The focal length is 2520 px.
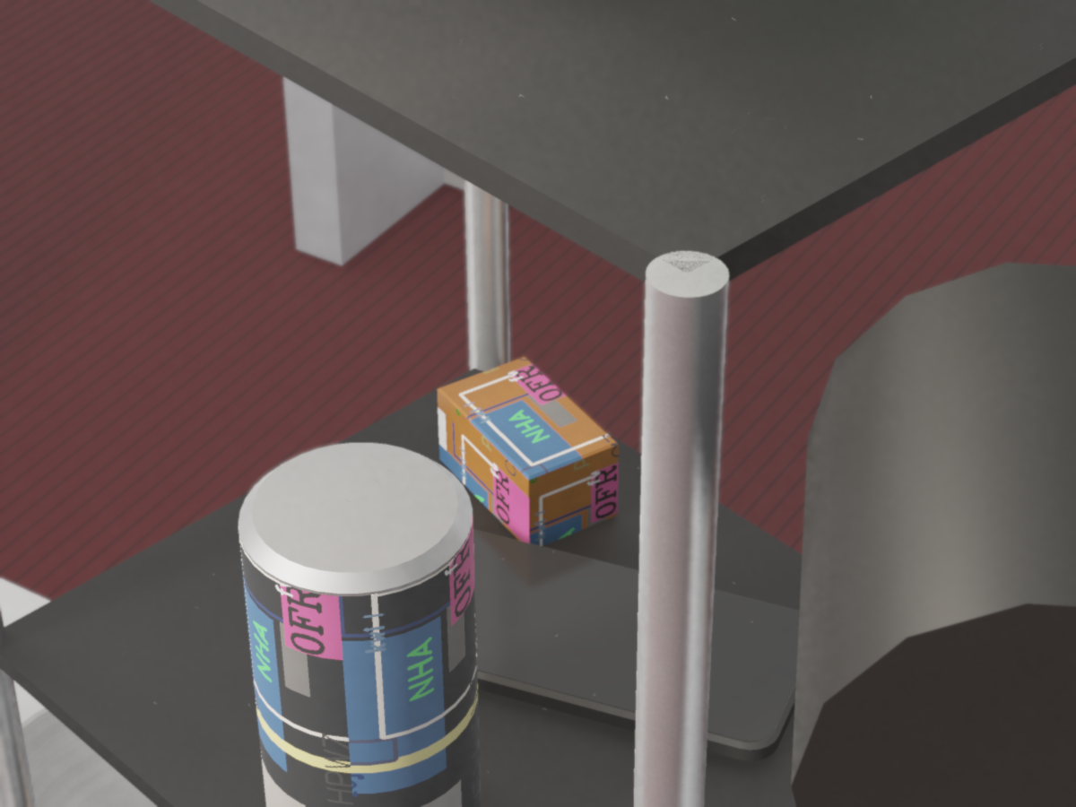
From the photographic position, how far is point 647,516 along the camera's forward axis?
51.1 centimetres

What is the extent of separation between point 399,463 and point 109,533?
203.1 centimetres

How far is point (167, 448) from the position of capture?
282.6cm

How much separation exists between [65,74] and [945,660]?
321.6 cm

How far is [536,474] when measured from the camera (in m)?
0.862

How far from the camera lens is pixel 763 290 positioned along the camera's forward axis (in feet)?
10.075

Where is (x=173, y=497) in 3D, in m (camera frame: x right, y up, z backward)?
(-0.399, -0.103, -2.757)

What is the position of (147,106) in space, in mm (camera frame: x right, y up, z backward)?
(-533, 405, -3436)

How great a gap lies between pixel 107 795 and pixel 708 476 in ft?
2.511

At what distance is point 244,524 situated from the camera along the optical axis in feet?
2.317

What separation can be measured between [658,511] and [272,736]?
26.1 centimetres

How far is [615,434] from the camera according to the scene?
2842 mm

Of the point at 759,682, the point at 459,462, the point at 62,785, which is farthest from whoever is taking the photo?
the point at 62,785

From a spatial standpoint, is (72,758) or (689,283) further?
(72,758)

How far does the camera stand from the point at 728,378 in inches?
115.16

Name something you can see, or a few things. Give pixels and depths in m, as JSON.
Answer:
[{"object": "can", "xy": [363, 629], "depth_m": 0.693}]

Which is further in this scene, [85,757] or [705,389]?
[85,757]

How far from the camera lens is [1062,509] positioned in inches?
16.67
